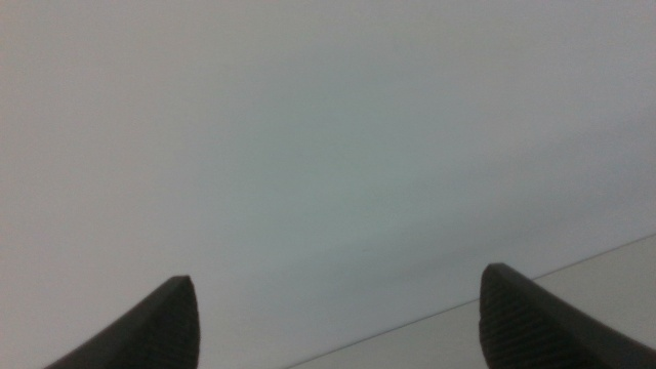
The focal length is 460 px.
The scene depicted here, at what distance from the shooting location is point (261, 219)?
36.9cm

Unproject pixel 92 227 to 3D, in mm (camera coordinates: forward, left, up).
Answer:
(330, 170, -28)

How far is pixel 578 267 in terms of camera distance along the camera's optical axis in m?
0.542

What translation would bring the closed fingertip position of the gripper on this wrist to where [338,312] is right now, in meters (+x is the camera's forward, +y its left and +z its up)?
(0.326, -0.002, -0.092)

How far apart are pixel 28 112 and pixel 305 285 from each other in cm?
25.0

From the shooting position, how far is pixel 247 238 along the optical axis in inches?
14.72

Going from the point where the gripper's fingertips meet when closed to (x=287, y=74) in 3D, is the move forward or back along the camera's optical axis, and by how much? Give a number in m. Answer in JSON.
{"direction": "forward", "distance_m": 0.203}

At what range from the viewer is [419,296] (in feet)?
1.546

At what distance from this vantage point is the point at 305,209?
1.244ft

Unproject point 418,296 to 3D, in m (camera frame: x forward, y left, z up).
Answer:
(0.471, -0.087, -0.111)

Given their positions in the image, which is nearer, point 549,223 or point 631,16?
point 631,16

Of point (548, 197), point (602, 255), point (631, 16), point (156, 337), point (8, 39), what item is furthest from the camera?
point (602, 255)

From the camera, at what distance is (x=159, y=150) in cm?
31.9

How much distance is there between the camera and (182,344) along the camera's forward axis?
0.104 meters

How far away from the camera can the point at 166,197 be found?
1.100ft

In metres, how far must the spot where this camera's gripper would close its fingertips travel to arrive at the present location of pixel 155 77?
0.235

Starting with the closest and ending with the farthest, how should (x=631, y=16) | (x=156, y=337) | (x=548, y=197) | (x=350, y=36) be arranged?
(x=156, y=337) → (x=350, y=36) → (x=631, y=16) → (x=548, y=197)

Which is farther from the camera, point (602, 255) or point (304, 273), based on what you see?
point (602, 255)

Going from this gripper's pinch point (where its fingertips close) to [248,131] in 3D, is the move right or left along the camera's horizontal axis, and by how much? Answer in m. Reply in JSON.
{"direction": "left", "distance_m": 0.064}

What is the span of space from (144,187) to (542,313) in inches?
11.62

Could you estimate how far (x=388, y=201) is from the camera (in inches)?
15.92

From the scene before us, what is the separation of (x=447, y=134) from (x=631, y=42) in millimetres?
188

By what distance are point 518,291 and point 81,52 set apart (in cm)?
28.1

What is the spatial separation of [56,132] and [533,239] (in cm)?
43.8

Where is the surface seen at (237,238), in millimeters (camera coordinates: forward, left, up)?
(371, 77, -41)

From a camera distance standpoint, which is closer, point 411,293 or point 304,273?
point 304,273

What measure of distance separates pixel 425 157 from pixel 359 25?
128 millimetres
